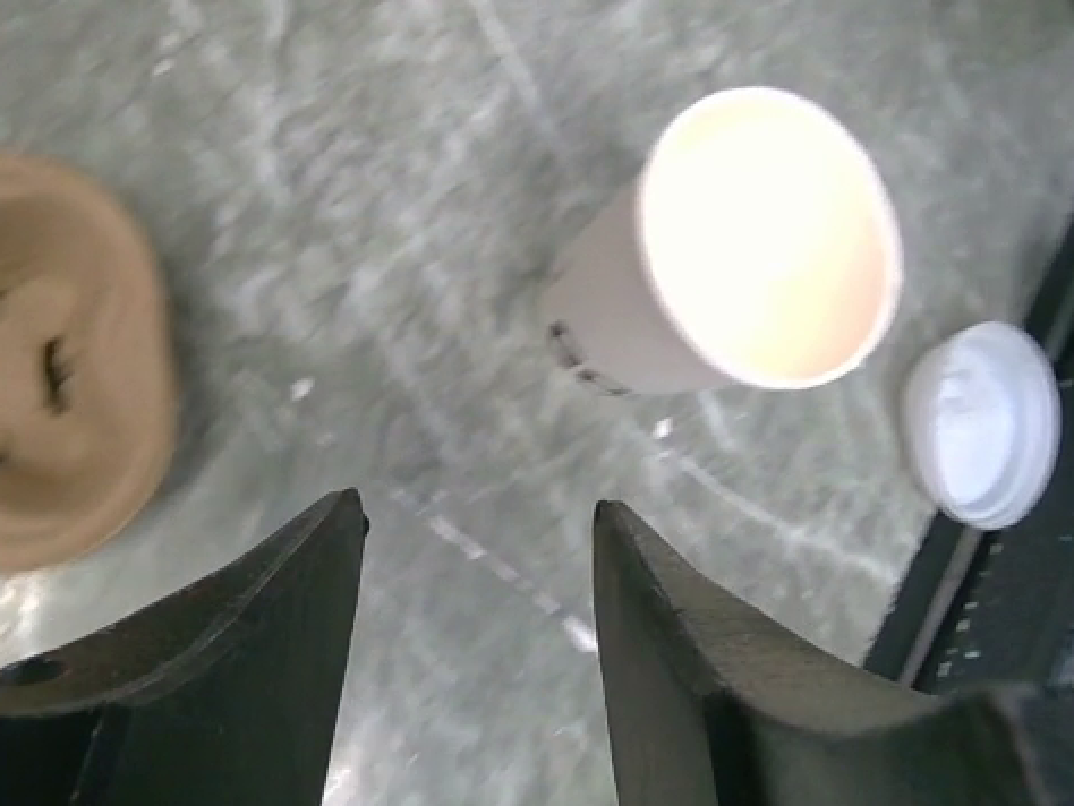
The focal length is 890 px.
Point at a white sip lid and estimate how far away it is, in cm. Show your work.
Pixel: (979, 408)
Opposite edges: (967, 329), (1001, 527)
Span in the image = √((1001 − 967)² + (527 − 329)²) = 201 px
True span ≈ 9.4 cm
Distance = focal length × true span ÷ span in the image = 890 × 9.4 ÷ 201 = 41.6 cm
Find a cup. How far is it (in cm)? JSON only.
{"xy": [744, 266], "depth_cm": 32.4}
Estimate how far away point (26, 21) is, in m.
0.291
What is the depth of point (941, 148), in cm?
43.4
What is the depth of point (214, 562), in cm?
29.0
